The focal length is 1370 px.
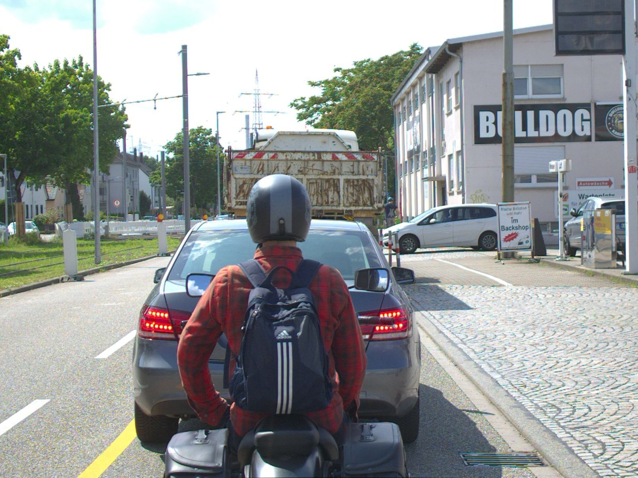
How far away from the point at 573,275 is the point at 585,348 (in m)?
13.2

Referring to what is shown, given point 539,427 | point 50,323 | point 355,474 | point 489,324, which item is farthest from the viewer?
point 50,323

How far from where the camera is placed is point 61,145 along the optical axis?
74.0m

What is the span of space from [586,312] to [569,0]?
8725 millimetres

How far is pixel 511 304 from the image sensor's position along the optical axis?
20966 millimetres

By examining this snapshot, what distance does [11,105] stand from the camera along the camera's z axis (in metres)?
62.3

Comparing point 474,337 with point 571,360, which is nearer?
point 571,360

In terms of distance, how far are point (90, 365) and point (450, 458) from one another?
19.0 feet

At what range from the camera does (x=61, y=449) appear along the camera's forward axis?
8800 millimetres

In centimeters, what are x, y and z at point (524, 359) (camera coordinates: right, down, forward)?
(206, 120, 1364)

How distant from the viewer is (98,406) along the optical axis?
10.8m

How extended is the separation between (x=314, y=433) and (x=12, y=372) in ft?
29.4

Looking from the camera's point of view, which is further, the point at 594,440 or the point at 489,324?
the point at 489,324

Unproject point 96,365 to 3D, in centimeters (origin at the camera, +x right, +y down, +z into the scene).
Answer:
(-219, 124, 1347)

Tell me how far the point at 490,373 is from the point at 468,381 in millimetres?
377

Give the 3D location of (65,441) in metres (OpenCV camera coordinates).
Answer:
(-1.71, 1.36, 9.20)

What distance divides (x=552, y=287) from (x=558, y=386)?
12.8m

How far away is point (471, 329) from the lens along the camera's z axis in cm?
1709

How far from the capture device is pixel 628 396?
35.1 ft

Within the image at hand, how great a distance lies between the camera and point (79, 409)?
421 inches

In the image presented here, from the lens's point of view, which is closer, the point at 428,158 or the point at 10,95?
the point at 10,95

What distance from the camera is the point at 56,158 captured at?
72.8 metres

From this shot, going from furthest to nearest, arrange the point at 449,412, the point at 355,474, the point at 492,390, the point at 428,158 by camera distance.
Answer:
1. the point at 428,158
2. the point at 492,390
3. the point at 449,412
4. the point at 355,474
